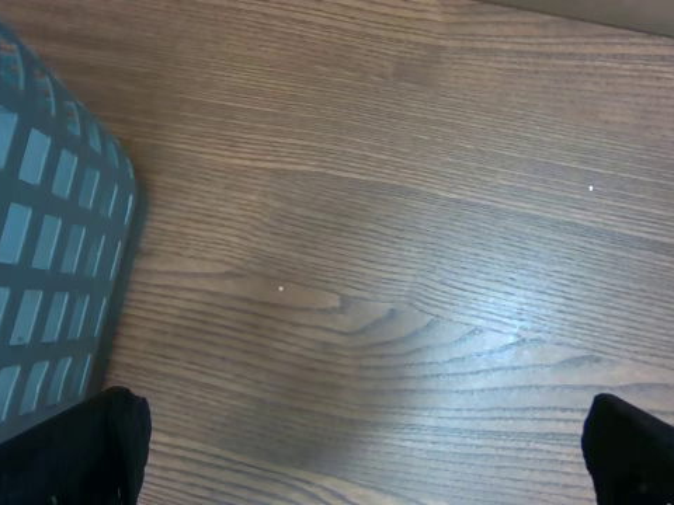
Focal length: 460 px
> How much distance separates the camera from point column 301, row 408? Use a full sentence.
The z-distance from the camera to point column 301, row 408 is 32 cm.
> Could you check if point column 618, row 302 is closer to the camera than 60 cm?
Yes.
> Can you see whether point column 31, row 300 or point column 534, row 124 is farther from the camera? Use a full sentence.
Comparing point column 31, row 300 with point column 534, row 124, the object at greater depth is point column 534, row 124.
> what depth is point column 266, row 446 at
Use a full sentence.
Point column 266, row 446 appears at a camera distance of 32 cm.
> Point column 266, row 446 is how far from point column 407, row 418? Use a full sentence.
Taking depth into account, point column 407, row 418 and point column 266, row 446 are 10 cm apart.
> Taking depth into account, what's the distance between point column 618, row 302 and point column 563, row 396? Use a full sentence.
The distance of point column 618, row 302 from point column 563, row 396 is about 8 cm.
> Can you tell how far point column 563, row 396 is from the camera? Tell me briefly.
Point column 563, row 396 is at a depth of 31 cm.
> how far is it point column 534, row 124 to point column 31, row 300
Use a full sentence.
From point column 534, row 124 to point column 31, row 300 it is 34 cm.
